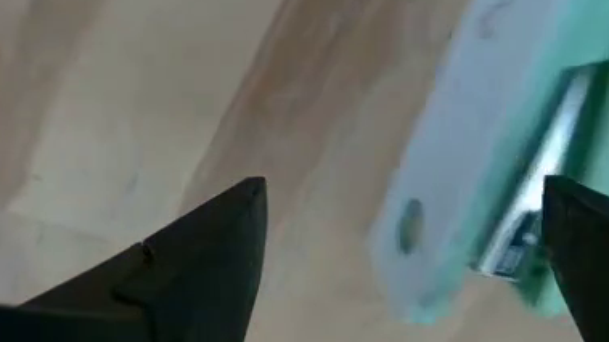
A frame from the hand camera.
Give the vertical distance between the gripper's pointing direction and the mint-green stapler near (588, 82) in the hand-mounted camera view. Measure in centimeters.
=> up 2.2 cm
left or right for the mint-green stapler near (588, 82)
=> right
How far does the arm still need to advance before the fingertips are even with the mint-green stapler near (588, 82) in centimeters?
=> 1.0 cm
